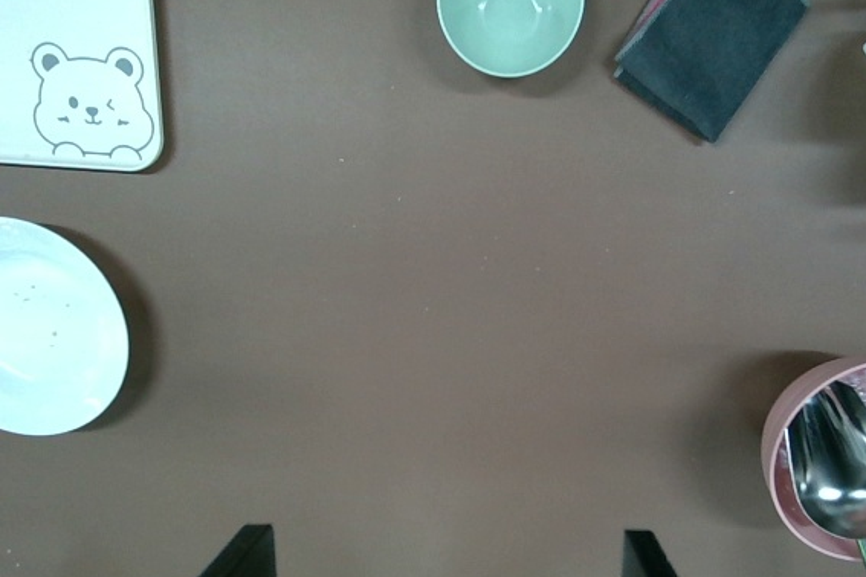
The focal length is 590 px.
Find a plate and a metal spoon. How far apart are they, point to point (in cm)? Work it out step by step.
Plate: pixel (63, 321), depth ≈ 61.0 cm
Metal spoon: pixel (853, 486), depth ≈ 54.4 cm
Gap in the image plane ≈ 79.7 cm
Depth gap = 61.0 − 54.4 = 6.6 cm
Distance = √(gap in the image plane² + depth gap²) = √(79.7² + 6.6²) = 80.0 cm
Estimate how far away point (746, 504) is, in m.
0.641
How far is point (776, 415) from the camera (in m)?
0.551
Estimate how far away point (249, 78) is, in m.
0.551
